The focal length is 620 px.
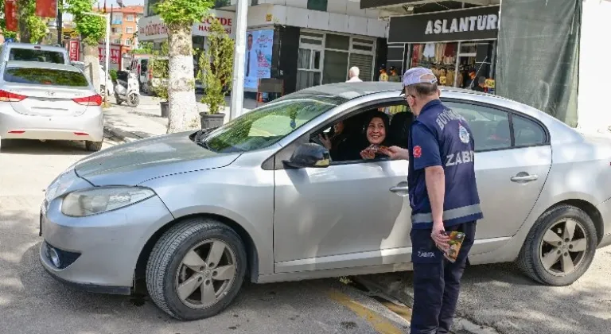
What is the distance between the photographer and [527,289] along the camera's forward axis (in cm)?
486

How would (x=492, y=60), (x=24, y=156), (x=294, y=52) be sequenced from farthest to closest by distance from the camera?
(x=294, y=52), (x=492, y=60), (x=24, y=156)

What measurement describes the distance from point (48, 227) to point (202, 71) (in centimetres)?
932

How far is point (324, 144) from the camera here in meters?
4.45

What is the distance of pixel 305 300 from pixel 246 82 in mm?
24697

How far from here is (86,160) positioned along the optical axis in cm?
452

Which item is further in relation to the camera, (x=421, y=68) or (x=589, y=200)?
(x=589, y=200)

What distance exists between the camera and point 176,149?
441 centimetres

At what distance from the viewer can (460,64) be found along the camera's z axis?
17781 mm

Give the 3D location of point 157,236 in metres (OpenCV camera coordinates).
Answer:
(-0.91, 0.43, 3.82)

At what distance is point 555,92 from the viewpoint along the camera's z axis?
1039 cm

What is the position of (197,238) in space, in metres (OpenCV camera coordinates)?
(-0.66, 0.44, 3.78)

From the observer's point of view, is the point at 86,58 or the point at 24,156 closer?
the point at 24,156

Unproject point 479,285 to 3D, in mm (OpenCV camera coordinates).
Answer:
(1387, 943, 4953)

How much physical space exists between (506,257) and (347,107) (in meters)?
1.71

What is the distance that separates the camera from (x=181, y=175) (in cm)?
382

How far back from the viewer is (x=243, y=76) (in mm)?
10594

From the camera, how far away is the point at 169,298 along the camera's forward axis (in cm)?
379

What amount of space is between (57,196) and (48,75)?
690 cm

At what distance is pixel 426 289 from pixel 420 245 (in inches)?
9.5

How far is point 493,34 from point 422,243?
13735mm

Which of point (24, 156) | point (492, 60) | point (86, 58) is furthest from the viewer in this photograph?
point (86, 58)
